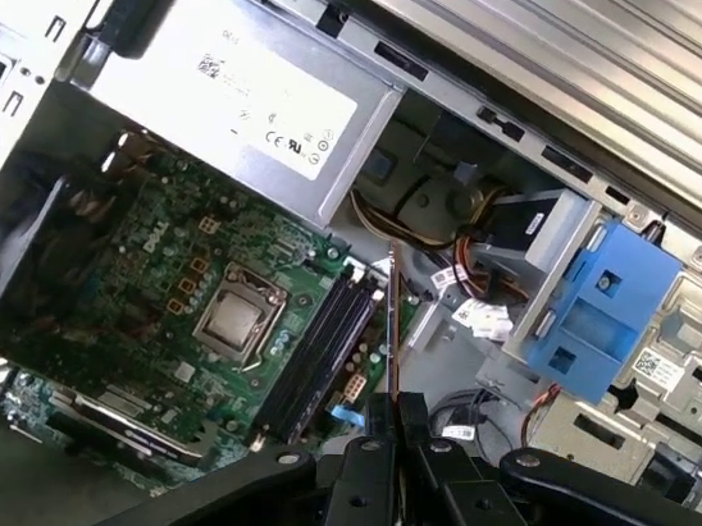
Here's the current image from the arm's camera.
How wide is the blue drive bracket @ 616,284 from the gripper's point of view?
4.3 cm
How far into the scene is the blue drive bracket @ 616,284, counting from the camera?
24.5 cm
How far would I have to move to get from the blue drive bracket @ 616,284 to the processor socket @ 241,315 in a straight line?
25.7 cm
